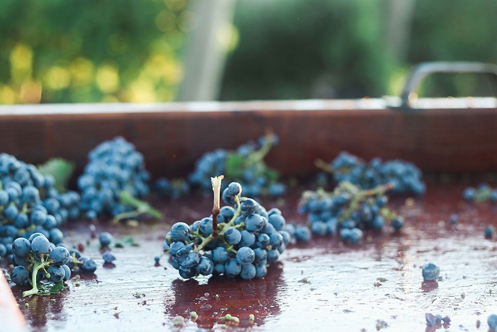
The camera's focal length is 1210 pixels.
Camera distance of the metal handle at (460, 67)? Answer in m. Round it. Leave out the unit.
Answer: 1.5
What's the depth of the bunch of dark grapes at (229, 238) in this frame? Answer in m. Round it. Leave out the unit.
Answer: 1.1
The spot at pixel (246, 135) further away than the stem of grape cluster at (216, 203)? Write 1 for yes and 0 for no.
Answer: 1
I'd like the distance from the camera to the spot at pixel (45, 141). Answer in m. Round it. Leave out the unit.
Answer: 1.4
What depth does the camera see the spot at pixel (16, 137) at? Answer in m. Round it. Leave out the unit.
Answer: 1.4
